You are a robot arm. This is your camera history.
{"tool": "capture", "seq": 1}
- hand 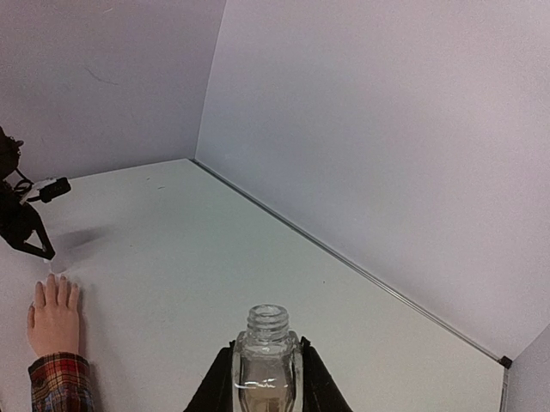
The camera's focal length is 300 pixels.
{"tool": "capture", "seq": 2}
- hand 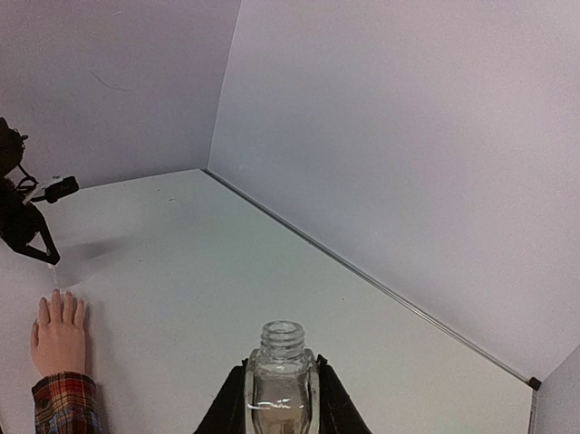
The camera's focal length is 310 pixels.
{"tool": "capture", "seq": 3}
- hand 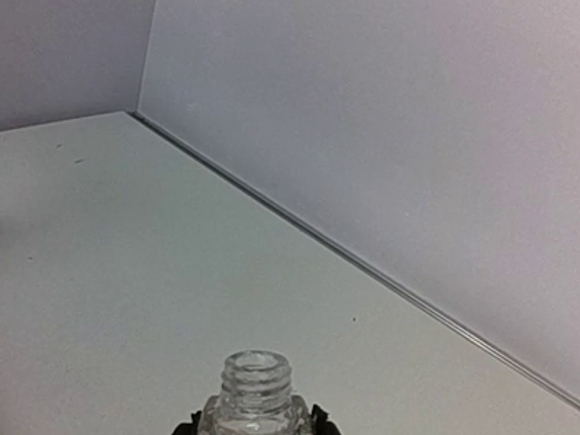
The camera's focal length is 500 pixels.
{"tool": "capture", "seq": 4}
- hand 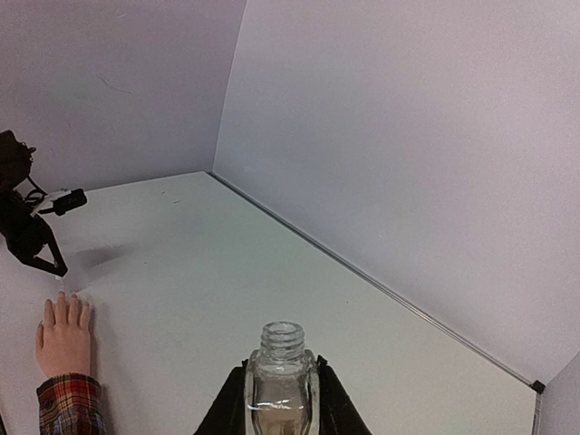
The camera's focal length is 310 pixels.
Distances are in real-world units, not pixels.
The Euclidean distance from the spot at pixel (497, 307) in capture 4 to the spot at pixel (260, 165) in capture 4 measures 71.3 centimetres.
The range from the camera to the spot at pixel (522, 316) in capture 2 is 48.9 centimetres.
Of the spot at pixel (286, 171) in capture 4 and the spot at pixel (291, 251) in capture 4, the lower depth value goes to the spot at pixel (291, 251) in capture 4.
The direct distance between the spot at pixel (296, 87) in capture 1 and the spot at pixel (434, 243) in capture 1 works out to 49.8 centimetres.
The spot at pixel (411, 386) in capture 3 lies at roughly 53.5 centimetres from the camera.
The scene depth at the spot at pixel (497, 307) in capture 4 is 52.3 centimetres.
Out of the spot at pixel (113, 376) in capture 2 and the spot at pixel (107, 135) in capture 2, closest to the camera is the spot at pixel (113, 376) in capture 2.
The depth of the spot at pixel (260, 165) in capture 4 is 89.6 centimetres.
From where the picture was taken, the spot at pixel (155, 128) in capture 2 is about 82.7 centimetres away.
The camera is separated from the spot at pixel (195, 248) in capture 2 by 62.3 centimetres.
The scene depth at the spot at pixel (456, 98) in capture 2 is 50.6 centimetres.
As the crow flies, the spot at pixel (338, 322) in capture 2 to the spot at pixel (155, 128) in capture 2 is 71.3 centimetres.
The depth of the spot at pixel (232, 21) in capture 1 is 79.6 centimetres.
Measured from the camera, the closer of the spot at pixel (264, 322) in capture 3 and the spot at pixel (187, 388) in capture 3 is the spot at pixel (187, 388) in capture 3.
